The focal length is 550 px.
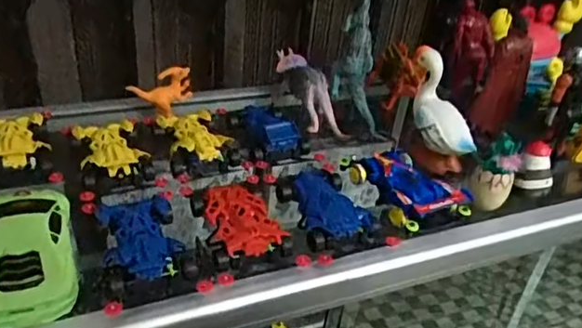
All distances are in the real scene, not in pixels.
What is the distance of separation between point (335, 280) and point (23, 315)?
26.3 cm

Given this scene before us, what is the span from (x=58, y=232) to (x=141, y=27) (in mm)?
620

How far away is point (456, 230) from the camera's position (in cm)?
58.1

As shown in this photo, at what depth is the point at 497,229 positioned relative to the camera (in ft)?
1.945

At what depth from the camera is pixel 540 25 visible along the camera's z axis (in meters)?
0.898

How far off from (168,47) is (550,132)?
686 mm

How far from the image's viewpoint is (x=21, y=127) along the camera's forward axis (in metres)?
0.620

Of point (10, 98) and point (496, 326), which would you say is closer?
point (10, 98)

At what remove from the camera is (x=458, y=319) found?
1843 mm

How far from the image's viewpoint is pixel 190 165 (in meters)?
0.614

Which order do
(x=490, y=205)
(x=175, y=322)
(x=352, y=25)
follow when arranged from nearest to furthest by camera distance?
(x=175, y=322), (x=490, y=205), (x=352, y=25)

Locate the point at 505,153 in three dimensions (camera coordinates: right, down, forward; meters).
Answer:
(0.224, -0.011, 0.571)

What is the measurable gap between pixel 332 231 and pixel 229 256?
108mm

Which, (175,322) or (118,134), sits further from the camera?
(118,134)

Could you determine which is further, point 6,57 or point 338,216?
point 6,57

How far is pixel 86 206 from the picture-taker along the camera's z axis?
1.746ft

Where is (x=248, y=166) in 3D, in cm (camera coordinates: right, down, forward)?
(-4.9, 0.3, 63.4)

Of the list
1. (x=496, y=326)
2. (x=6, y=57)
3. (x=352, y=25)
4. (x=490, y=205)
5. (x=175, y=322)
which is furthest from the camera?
(x=496, y=326)

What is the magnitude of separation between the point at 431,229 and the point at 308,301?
15.9 cm

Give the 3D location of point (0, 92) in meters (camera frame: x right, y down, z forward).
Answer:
(-0.484, -0.119, 0.917)

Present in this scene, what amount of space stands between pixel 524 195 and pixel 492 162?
0.084 metres

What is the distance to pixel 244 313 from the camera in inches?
19.05

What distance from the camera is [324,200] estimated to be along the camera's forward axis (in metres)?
0.557
